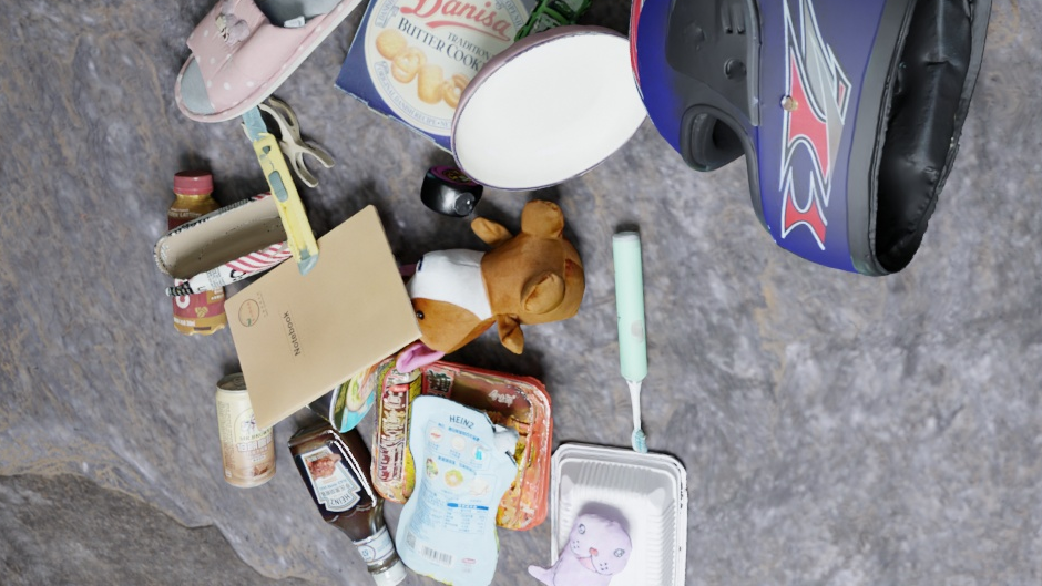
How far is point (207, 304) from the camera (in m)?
1.073
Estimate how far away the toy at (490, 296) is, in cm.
97.4
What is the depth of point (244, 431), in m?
1.102
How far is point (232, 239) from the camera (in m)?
1.014
